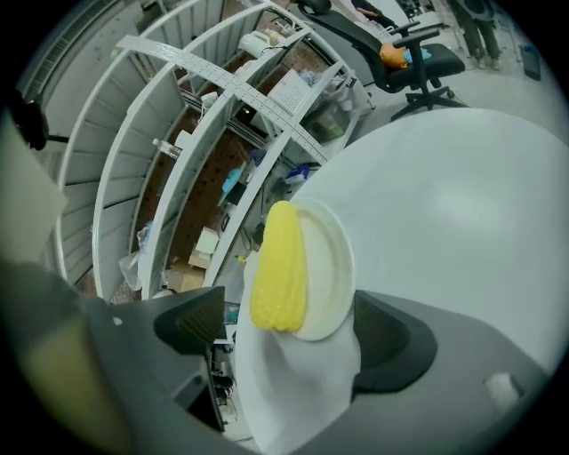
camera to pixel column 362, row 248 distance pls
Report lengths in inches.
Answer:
4.1
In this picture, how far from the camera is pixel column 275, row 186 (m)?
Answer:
1.268
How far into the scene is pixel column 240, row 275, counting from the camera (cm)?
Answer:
133.5
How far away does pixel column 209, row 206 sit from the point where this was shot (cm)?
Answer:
122.9
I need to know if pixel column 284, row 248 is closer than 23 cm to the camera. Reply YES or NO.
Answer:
YES.
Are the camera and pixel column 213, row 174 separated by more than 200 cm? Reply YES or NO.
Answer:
NO.
